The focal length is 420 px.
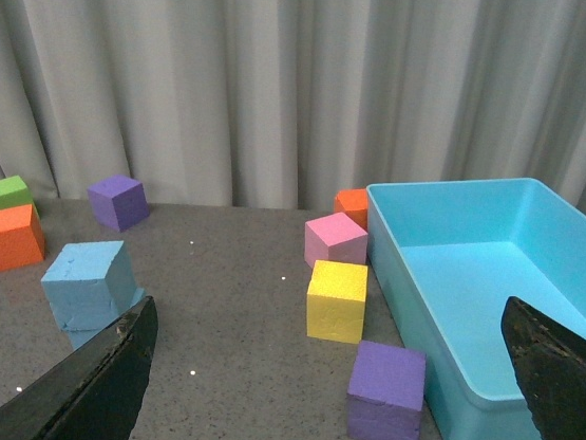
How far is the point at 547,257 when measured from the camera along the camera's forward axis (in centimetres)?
54.2

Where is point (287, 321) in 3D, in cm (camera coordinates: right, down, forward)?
(-0.6, 11.4, 47.9)

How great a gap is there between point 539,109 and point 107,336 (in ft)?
2.209

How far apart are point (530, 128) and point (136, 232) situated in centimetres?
60.6

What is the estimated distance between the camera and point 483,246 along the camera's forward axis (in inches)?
23.72

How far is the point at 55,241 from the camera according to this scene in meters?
0.611

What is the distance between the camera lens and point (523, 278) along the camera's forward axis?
541 mm

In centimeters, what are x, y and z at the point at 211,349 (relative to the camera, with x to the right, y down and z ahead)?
(-8.6, 13.6, 44.3)

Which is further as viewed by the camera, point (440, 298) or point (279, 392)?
point (440, 298)

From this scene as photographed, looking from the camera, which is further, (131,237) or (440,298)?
(131,237)

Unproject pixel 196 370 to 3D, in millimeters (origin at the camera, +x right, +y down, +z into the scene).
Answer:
(-96, 150, 420)

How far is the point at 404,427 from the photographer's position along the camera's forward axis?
332mm

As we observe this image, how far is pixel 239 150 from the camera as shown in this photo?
694mm

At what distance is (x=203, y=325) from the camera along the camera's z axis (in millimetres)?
473

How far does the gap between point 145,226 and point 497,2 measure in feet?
1.979

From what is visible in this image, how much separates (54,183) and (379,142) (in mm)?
562

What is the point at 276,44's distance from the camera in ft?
1.875

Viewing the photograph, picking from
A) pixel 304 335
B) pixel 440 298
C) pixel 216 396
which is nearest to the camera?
pixel 216 396

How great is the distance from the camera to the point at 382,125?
0.687 metres

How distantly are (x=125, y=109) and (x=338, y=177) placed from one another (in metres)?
0.357

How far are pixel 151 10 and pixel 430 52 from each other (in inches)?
15.50

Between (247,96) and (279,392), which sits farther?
(247,96)

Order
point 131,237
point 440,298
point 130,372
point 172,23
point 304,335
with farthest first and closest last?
point 131,237 > point 172,23 > point 440,298 > point 304,335 > point 130,372
